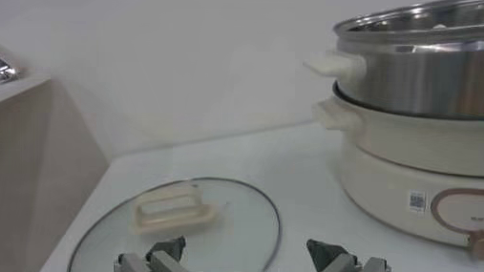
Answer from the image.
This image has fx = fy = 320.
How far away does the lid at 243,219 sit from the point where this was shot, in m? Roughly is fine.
0.43 m
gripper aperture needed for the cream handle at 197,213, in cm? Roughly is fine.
5 cm
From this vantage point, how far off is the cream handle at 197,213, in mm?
402 mm
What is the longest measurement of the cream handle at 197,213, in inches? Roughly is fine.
3 in
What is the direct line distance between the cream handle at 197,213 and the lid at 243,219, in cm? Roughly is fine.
7 cm
